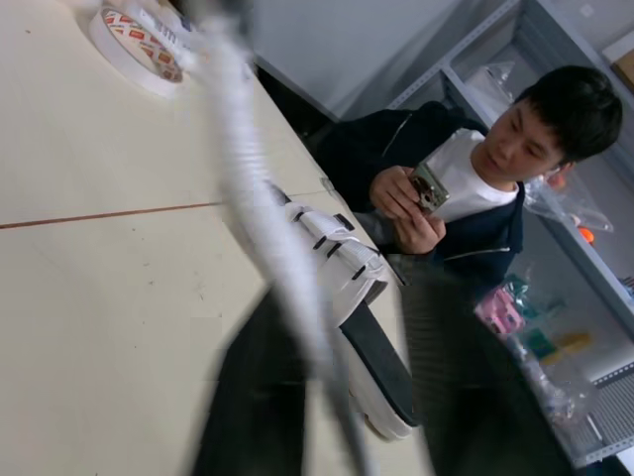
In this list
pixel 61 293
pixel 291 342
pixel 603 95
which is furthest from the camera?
pixel 603 95

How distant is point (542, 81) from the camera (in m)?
0.76

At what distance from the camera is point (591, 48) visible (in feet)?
3.91

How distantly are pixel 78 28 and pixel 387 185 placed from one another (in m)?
0.53

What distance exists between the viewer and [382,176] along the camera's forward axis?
76.0 cm

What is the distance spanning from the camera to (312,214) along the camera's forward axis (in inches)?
13.01

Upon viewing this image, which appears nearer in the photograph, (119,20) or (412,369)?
(412,369)

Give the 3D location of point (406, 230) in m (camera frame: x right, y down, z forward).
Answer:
(0.172, -0.015, 0.761)

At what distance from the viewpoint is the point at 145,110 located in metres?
0.34

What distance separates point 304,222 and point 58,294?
0.19 m

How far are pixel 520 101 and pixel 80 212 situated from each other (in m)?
0.83

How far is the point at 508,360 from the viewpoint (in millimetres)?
71

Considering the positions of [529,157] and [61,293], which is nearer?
[61,293]

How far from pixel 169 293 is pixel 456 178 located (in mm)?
791

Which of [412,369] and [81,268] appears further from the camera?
[81,268]

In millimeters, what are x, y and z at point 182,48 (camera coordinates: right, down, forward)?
(-140, -197, 400)

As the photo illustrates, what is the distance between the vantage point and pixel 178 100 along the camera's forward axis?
40.5 centimetres

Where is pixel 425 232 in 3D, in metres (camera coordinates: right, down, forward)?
(0.203, -0.011, 0.740)

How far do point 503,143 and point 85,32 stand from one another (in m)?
0.75

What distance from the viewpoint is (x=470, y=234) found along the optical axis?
89.4 centimetres

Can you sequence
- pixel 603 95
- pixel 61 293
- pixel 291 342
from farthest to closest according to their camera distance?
pixel 603 95 → pixel 61 293 → pixel 291 342

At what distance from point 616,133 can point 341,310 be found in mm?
724

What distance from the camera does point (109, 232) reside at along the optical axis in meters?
0.22
